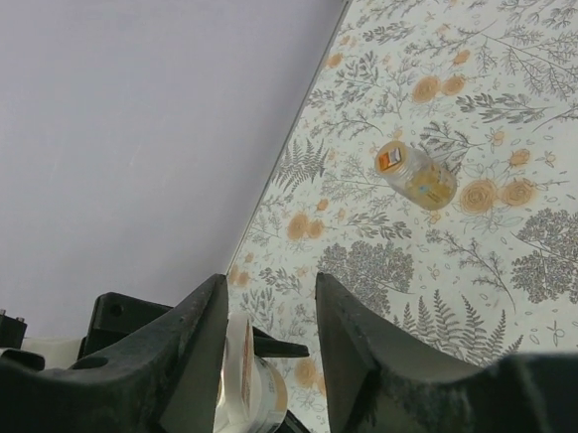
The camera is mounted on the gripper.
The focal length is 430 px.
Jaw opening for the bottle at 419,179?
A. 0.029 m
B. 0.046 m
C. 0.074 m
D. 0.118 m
B
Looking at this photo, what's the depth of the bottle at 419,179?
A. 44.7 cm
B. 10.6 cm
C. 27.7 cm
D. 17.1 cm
A
